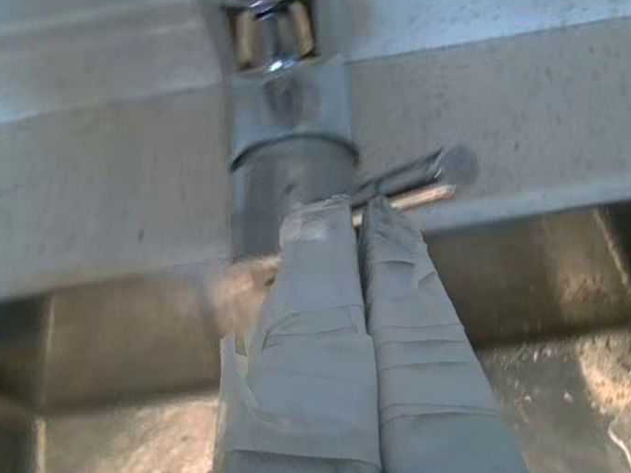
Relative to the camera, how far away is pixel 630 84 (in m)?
0.280

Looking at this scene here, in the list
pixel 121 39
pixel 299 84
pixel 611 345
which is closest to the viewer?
pixel 299 84

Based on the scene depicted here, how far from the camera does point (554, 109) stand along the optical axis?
10.95 inches

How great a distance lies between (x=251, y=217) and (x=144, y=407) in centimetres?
31.2

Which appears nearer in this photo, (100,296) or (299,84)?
(299,84)

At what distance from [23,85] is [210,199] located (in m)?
0.109

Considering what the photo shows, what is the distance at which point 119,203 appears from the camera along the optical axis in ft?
0.904

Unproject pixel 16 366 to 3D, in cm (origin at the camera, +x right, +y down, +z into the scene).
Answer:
(-18.1, 7.9, 35.1)

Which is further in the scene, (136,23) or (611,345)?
(611,345)

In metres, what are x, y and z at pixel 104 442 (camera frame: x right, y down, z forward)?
(-0.162, 0.159, 0.447)

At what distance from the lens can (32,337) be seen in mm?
314

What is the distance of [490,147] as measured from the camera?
274mm

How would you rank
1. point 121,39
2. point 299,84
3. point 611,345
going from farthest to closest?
point 611,345
point 121,39
point 299,84

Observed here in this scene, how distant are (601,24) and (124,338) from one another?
0.297 meters

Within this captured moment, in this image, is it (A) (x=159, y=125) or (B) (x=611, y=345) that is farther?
(B) (x=611, y=345)

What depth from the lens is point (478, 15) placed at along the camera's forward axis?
0.931 feet

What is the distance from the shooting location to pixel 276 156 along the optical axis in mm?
194

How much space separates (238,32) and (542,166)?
151mm

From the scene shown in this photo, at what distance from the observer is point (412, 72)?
0.293m

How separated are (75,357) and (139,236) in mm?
128

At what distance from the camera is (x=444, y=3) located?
0.276 metres

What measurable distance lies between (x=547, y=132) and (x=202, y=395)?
31.4cm

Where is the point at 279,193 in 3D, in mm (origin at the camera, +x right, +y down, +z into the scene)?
(-12, -14, 193)
